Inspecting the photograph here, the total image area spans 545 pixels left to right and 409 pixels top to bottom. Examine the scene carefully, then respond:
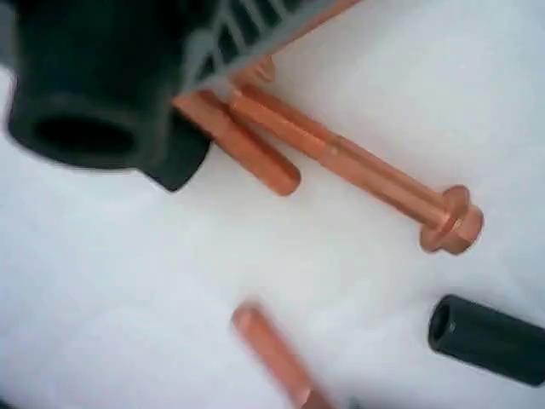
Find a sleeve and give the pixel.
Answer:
(84, 101)

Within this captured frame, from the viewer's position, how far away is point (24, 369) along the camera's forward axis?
0.546 feet

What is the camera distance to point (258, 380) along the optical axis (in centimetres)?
17.3

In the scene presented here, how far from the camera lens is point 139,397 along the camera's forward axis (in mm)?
169

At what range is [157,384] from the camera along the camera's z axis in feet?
0.559
